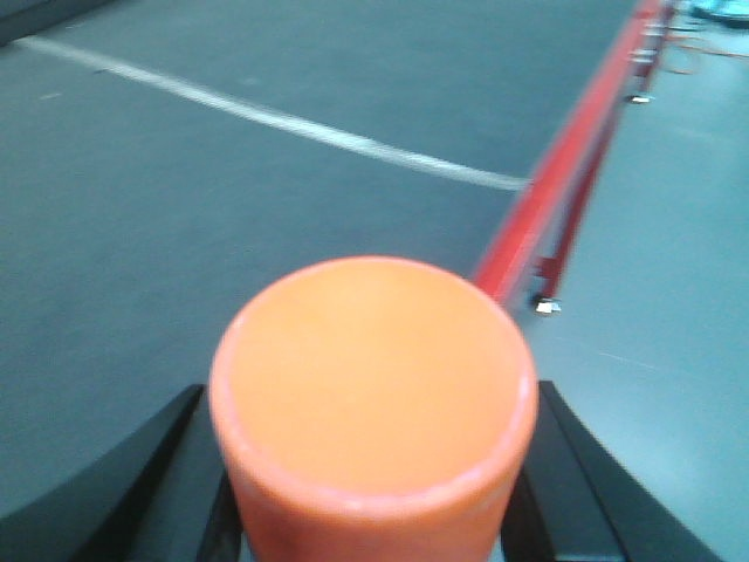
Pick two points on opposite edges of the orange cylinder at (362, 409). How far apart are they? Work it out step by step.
Actual size ~ 4.7 cm
Edges: (211, 409), (536, 409)
Apparent size = 536 - 211 = 325 px
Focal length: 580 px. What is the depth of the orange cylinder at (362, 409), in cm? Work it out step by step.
Distance from the camera = focal length * actual size / apparent size = 580 * 4.7 / 325 = 8.4 cm
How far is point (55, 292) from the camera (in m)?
0.51
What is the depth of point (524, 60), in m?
0.86
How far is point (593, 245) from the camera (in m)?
2.13
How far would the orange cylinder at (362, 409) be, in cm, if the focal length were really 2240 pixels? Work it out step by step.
Distance from the camera = focal length * actual size / apparent size = 2240 * 4.7 / 325 = 32.4 cm
